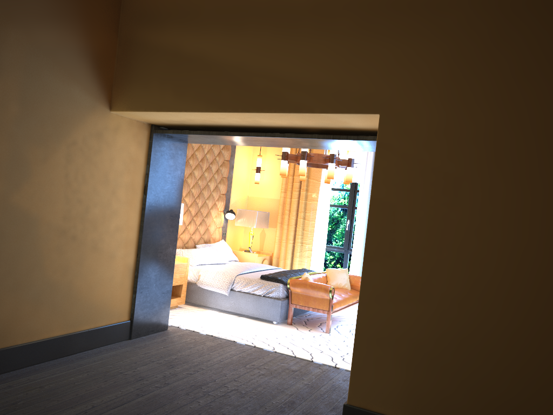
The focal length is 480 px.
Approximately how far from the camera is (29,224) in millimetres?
3749

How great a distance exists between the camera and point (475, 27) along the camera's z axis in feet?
9.94

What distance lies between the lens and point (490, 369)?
292 cm

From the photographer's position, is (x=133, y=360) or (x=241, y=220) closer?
(x=133, y=360)

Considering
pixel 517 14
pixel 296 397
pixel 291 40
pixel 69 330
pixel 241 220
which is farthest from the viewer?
pixel 241 220

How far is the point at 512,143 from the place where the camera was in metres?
2.92

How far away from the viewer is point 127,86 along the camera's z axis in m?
4.29

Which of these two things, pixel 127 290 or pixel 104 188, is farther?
pixel 127 290

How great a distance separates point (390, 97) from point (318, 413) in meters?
2.34

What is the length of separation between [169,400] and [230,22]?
9.66ft

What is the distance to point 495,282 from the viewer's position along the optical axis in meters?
2.93

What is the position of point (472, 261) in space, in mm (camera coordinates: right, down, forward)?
(1225, 272, 2987)

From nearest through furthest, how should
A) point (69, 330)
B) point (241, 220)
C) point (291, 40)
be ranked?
point (291, 40) < point (69, 330) < point (241, 220)

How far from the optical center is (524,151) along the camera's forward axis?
2884 millimetres

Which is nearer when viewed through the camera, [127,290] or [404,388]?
[404,388]

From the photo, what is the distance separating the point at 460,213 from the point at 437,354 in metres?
0.91

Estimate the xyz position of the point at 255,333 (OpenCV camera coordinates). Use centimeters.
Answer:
(-25, 136, 561)

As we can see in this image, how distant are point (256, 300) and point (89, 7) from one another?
385 centimetres

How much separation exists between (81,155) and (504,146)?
3299mm

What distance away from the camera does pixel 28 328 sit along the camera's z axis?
12.6 feet

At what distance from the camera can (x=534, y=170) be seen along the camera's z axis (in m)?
2.86

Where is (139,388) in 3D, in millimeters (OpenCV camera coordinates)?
(-1047, 1309, 3662)

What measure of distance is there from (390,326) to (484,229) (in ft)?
2.86
